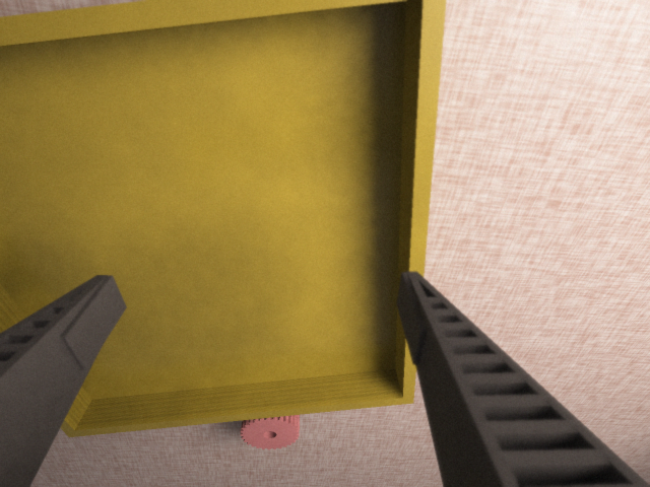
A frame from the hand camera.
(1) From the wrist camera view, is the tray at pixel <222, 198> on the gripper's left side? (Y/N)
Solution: Y.
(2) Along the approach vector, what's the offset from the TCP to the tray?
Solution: 56 mm.
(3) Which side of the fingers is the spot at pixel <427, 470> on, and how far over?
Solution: 123 mm right.
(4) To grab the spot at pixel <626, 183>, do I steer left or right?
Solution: Right.
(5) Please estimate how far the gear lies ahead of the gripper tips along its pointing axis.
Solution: 38 mm.
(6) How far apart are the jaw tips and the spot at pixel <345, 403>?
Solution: 138 mm.
